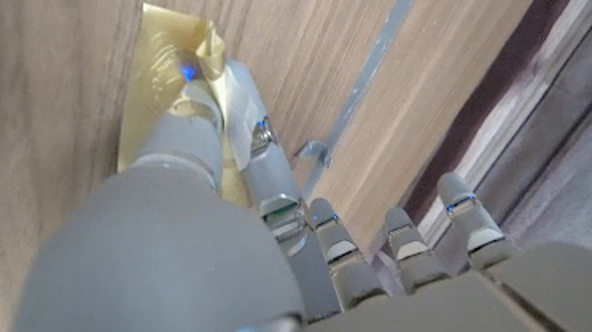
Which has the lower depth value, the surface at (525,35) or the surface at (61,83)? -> Closer: the surface at (61,83)
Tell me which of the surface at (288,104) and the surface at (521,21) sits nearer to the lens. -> Should be the surface at (288,104).
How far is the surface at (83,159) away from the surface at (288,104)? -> That's roughly 10.0 centimeters.
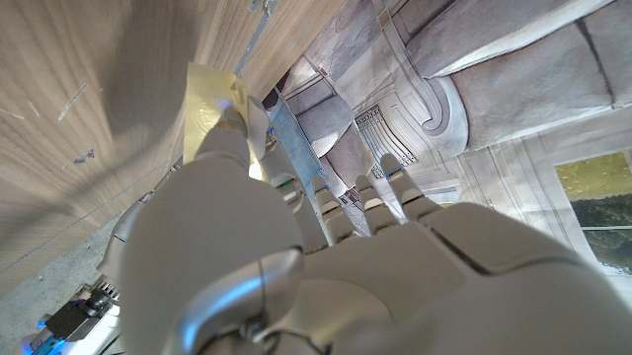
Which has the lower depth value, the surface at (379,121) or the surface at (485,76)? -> Closer: the surface at (485,76)
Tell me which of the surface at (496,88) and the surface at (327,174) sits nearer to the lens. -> Should be the surface at (496,88).
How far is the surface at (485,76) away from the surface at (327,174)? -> That's roughly 49.8 centimeters.
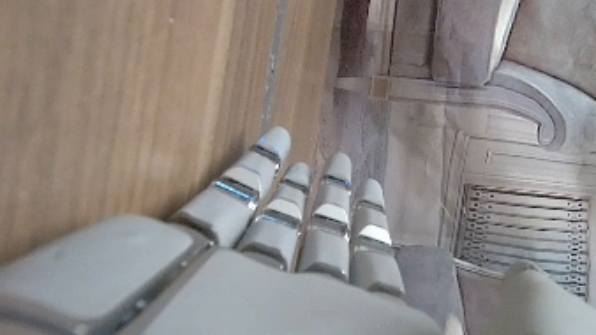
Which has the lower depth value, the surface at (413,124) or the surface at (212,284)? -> Closer: the surface at (212,284)
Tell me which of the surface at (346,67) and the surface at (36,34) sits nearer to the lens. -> Should be the surface at (36,34).
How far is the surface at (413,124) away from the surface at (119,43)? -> That's roughly 43.2 centimeters.
